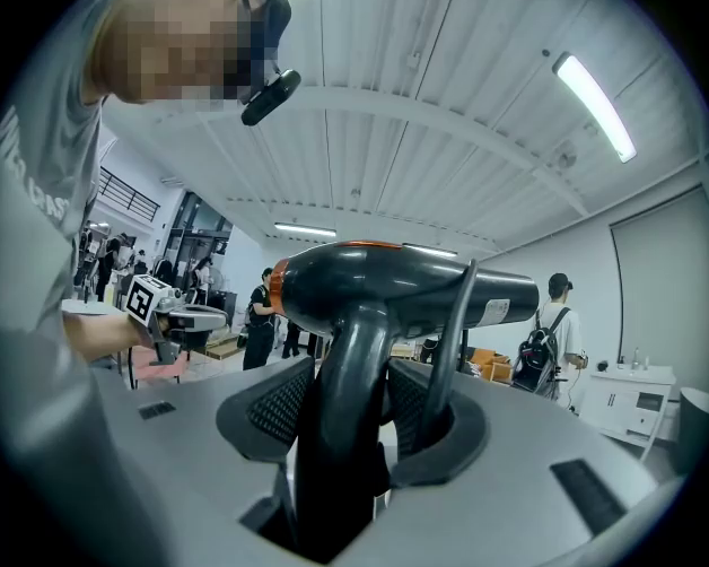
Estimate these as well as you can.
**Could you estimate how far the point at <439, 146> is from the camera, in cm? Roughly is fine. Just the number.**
129

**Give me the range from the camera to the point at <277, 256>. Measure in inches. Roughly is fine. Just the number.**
188

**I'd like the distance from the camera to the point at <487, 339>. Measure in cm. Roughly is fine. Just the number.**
304

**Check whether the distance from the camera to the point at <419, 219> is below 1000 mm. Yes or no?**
no

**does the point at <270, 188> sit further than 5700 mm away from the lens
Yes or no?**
no

